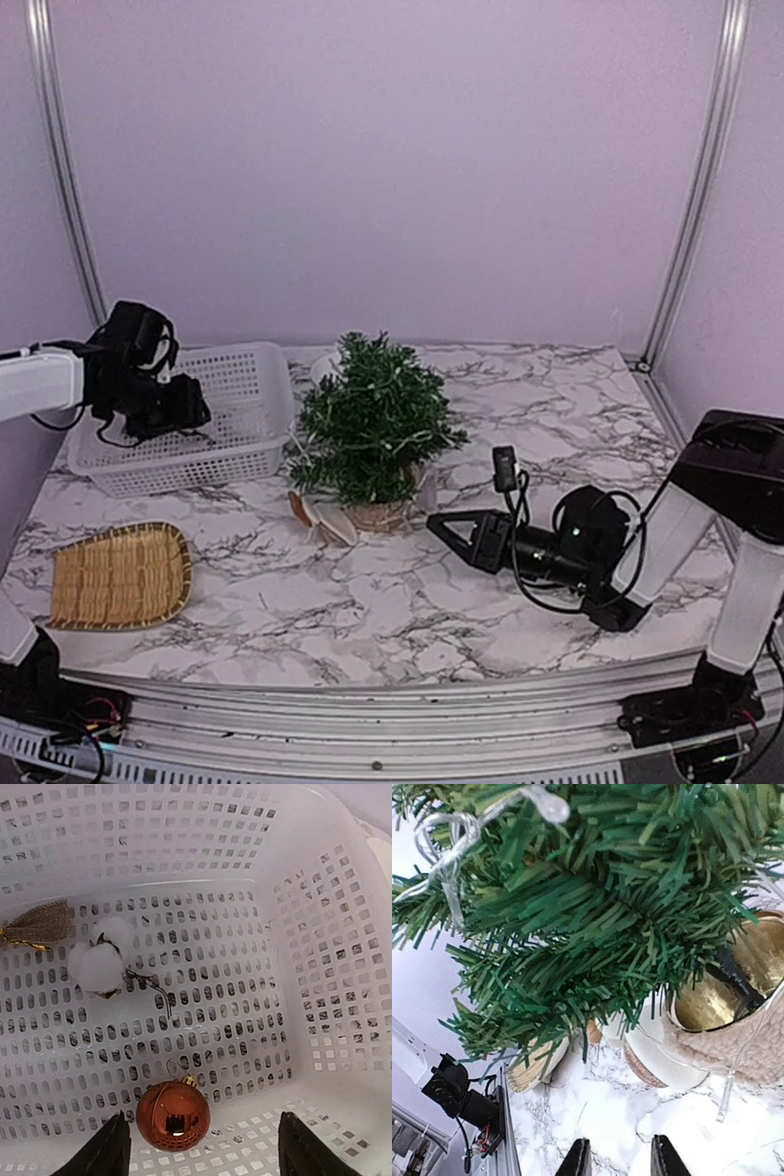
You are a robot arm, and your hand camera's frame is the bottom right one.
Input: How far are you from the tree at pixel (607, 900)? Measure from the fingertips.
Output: 8.3 centimetres
